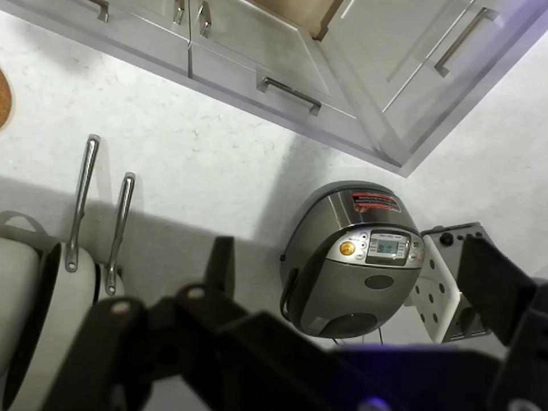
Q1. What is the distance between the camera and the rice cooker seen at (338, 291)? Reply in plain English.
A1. The rice cooker seen at (338, 291) has a depth from the camera of 782 millimeters.

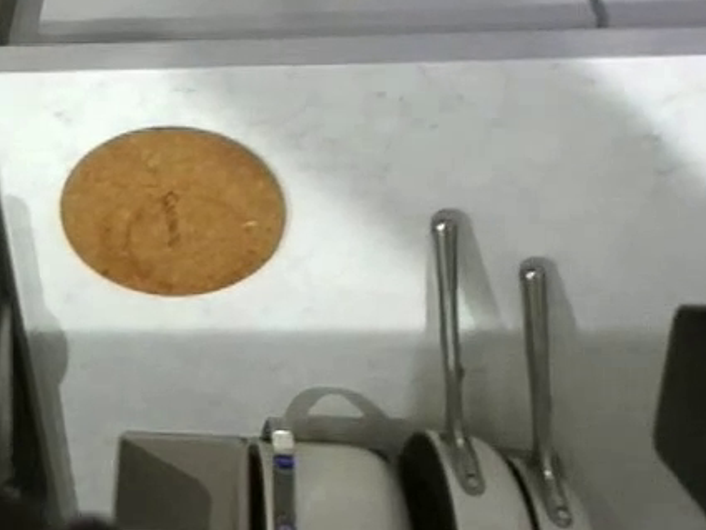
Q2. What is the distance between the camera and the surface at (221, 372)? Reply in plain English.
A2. The surface at (221, 372) has a depth from the camera of 1125 millimeters.

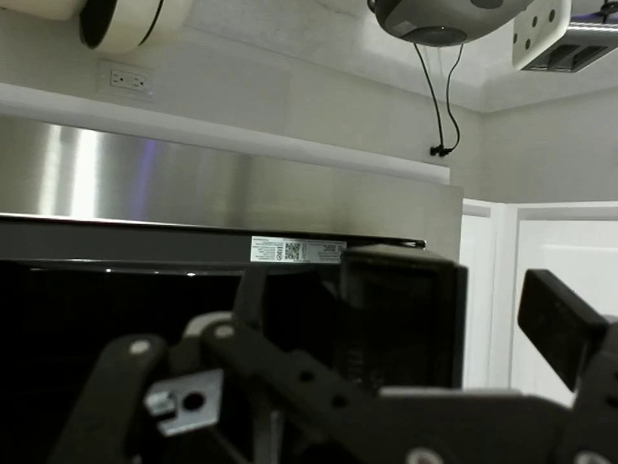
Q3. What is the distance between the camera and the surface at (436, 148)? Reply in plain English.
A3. The surface at (436, 148) has a depth from the camera of 1502 millimeters.

